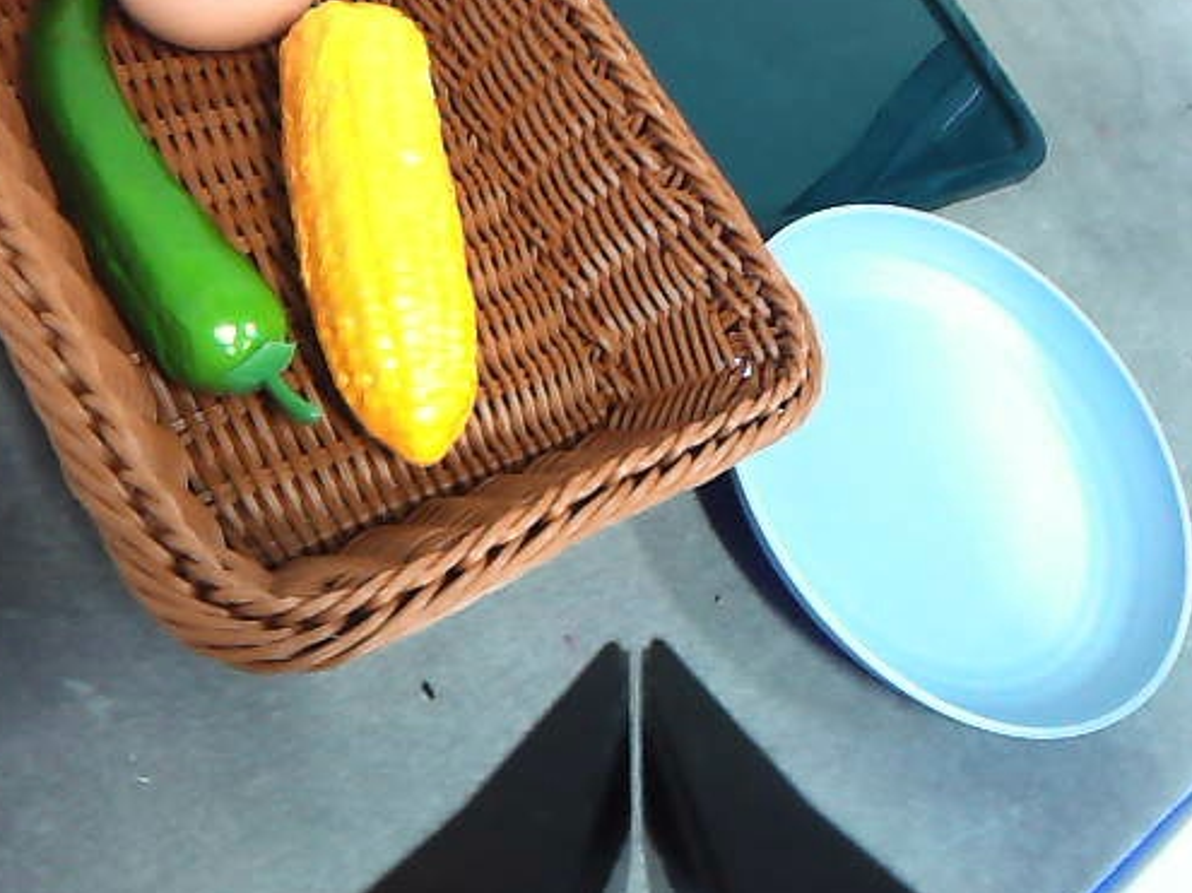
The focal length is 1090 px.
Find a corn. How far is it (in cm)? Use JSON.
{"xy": [376, 227], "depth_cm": 28.6}
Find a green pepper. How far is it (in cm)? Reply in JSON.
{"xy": [138, 213], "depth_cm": 27.2}
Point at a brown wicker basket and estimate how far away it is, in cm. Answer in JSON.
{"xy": [593, 237], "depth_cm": 34.7}
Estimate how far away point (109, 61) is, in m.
0.296
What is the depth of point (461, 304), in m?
0.292
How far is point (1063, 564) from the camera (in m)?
0.410
